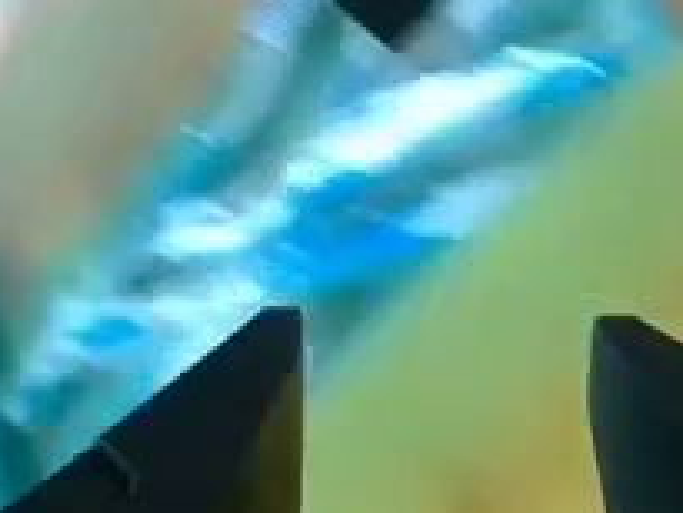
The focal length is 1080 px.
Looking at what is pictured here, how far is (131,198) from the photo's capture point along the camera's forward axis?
1.293 ft

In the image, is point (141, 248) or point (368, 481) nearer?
point (368, 481)

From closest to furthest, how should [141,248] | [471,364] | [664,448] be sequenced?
[664,448], [471,364], [141,248]

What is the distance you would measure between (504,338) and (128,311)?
0.490 ft

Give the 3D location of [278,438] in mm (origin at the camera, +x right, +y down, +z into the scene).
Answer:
(-5, 13, 79)

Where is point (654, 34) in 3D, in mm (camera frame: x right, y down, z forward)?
(61, -43, 206)

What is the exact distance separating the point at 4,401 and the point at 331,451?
18.9 centimetres

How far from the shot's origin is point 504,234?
0.681 feet

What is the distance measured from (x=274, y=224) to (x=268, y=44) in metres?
0.08

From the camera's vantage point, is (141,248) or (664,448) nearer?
(664,448)

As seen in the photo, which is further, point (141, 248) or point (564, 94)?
point (141, 248)

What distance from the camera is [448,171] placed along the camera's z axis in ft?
0.89

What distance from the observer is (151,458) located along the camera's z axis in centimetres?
7.4

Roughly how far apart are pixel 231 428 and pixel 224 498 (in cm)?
1.0

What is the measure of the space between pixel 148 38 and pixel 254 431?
311 millimetres

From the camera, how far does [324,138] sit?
30.0 cm

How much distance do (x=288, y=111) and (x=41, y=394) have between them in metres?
0.13

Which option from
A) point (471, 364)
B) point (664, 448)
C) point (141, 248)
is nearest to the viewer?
point (664, 448)

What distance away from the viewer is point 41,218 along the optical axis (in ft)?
1.34

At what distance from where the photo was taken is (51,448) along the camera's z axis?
0.37 metres

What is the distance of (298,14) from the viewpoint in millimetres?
349

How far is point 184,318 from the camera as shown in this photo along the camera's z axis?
0.32 meters

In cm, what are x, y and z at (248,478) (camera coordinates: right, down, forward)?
(-0.6, 1.4, 7.1)
